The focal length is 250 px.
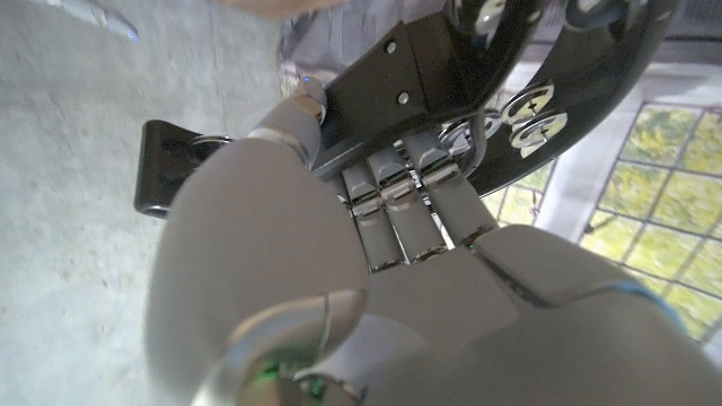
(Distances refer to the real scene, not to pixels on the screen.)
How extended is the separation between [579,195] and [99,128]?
101.8cm

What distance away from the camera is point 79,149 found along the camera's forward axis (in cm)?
60.3

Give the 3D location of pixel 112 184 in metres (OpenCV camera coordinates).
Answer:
(-0.640, -0.061, 0.661)

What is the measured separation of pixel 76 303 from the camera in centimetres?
66.5

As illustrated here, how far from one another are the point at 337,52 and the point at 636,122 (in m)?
0.639

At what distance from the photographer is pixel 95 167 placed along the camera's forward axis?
0.630 m

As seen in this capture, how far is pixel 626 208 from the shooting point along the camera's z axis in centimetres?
36.1

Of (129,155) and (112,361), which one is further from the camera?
(112,361)

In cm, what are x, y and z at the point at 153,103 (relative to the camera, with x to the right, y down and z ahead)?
(-54.5, -26.4, 67.9)

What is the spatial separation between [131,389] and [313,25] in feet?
3.955

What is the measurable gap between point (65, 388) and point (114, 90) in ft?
2.473

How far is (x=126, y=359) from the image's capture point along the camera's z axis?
0.784 metres

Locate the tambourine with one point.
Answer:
[587,68]

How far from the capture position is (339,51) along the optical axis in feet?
2.308

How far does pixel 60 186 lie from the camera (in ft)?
1.952

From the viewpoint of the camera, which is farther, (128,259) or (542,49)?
(128,259)

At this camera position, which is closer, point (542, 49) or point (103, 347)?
point (542, 49)

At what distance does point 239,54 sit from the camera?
0.793m
